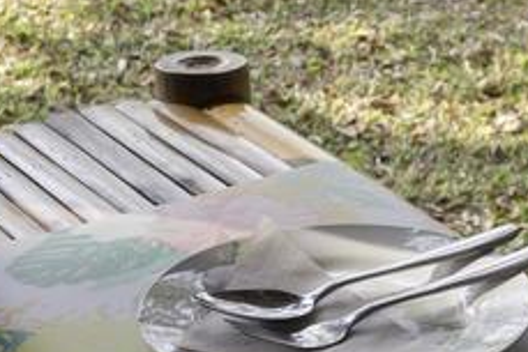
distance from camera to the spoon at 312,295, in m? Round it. 1.56 m
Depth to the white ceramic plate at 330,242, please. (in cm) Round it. 164 cm
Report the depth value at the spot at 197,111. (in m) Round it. 1.96 m
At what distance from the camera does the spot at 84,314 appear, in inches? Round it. 63 in
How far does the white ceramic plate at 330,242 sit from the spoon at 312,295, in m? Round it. 0.08 m
